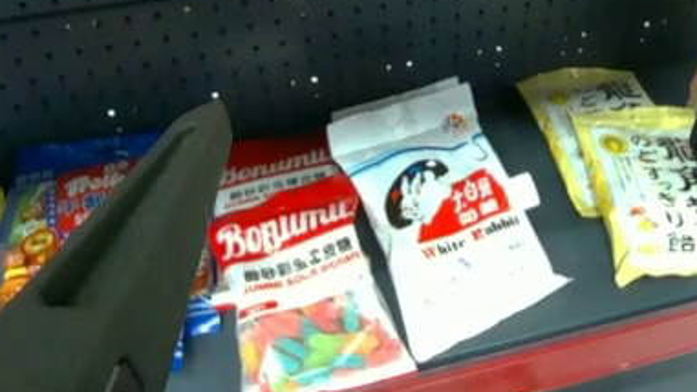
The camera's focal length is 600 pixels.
Would the yellow lozenge bag near <666, 233> appear on the right or left if this photo were shown unmirrored? right
Would the yellow lozenge bag near <666, 233> be cut away before the middle if you cropped the photo bit by bit from its right side? yes
